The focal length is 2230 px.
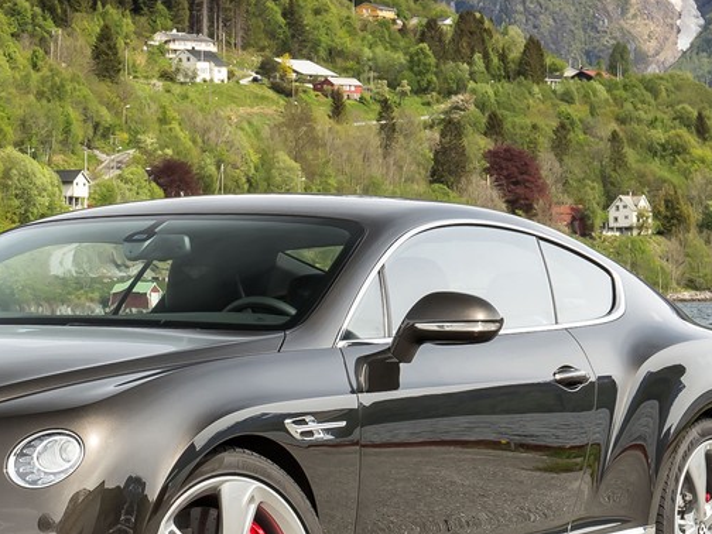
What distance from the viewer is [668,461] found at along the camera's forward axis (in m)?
8.50

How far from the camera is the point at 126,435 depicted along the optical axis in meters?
6.24

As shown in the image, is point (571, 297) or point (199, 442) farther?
point (571, 297)

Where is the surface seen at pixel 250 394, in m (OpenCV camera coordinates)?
(-0.31, 0.38, 6.66)

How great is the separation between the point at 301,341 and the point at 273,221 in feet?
2.51

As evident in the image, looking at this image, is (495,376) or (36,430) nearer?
(36,430)

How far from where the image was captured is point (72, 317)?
24.3 ft

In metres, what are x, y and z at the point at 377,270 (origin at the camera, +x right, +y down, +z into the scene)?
(0.07, 0.01, 7.56)

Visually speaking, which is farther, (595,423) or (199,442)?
(595,423)

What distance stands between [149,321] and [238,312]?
291 mm

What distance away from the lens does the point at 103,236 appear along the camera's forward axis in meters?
7.79

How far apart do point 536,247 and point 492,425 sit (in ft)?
3.64

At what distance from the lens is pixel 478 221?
27.2 feet

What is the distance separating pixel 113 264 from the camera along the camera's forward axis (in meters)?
7.62

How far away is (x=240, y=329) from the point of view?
7.09m

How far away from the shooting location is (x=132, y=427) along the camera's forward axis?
20.5ft

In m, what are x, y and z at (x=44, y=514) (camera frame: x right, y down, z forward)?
(-0.85, 0.68, 6.06)

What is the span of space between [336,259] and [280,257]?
191mm

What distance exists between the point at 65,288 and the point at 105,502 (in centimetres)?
160

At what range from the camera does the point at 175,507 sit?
6353mm

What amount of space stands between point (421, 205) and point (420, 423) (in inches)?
44.5
